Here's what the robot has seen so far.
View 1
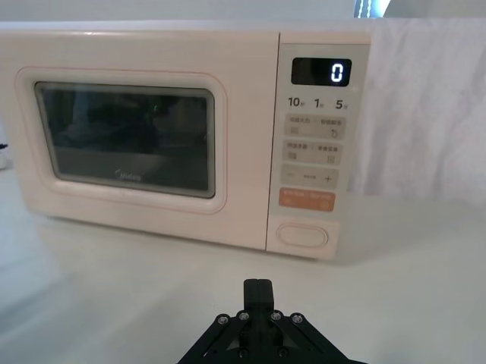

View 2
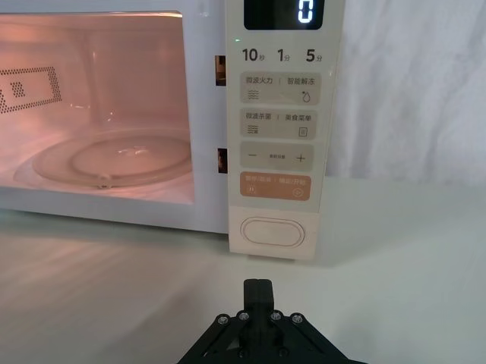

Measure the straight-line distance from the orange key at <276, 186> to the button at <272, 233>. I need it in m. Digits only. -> 0.048
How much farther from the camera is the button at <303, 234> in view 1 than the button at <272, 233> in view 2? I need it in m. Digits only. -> 0.067
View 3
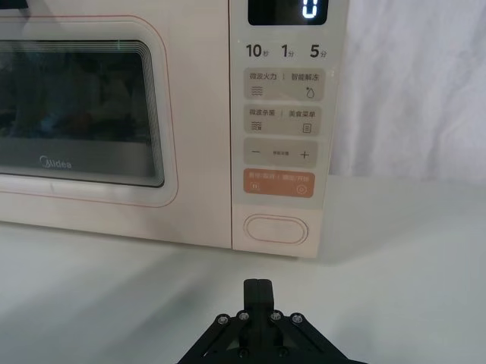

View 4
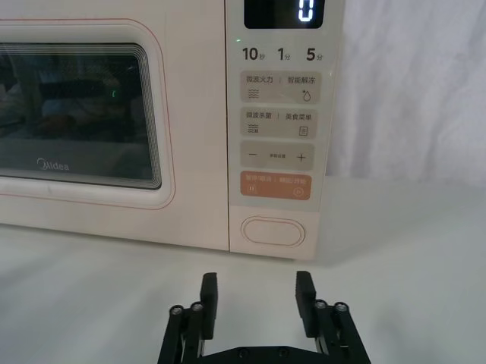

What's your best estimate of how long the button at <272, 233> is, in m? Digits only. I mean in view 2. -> 0.057
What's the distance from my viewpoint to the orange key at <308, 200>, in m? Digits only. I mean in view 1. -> 0.320
